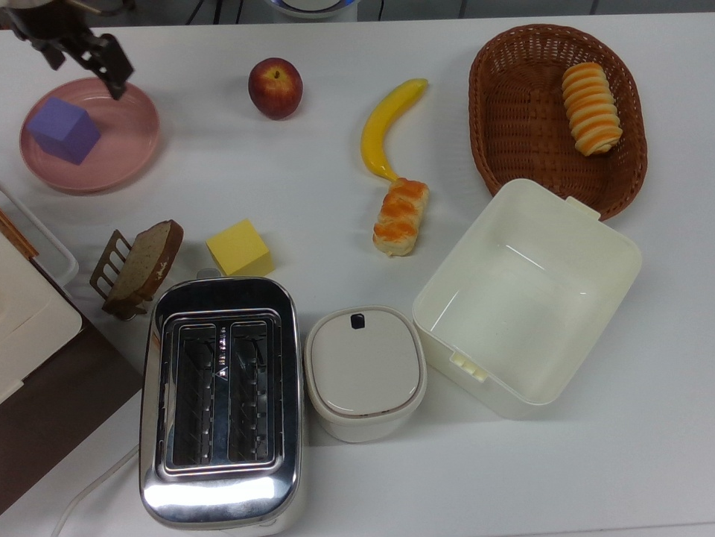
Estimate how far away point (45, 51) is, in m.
0.788
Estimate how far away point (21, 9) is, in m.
0.654
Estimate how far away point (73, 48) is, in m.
0.732
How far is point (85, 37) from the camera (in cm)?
71.7
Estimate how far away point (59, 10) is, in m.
0.670
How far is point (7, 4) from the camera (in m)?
0.656
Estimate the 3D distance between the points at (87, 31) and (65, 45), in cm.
3.0
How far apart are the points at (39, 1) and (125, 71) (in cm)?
11.8
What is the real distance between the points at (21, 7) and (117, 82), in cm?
12.2
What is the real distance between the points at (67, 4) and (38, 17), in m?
0.032
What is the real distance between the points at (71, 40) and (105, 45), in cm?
3.9
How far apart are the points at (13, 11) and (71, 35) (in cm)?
6.1
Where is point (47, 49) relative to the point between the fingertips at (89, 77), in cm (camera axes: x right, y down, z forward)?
-3.9, -2.6, -2.5
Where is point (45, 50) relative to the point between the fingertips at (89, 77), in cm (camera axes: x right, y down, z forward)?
-4.0, -2.5, -2.6
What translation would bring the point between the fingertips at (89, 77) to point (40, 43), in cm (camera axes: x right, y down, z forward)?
-2.8, -2.0, -6.4
